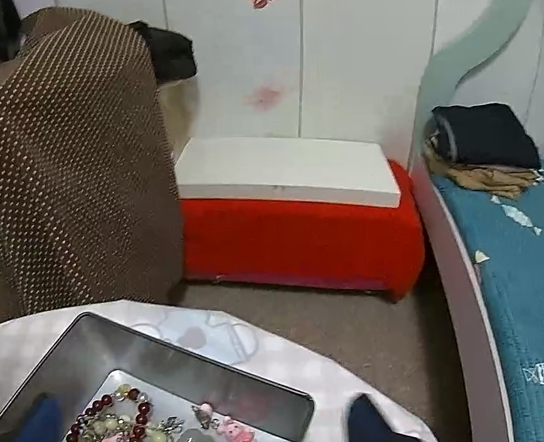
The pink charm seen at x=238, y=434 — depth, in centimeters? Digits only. 20.4
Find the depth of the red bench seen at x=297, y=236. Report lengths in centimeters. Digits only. 105.8
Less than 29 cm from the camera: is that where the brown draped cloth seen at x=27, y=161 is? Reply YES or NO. NO.
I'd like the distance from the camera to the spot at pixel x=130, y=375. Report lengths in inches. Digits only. 9.2
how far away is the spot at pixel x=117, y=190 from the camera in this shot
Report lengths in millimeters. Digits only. 728
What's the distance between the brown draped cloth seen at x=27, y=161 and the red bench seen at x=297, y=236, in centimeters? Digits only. 72.8
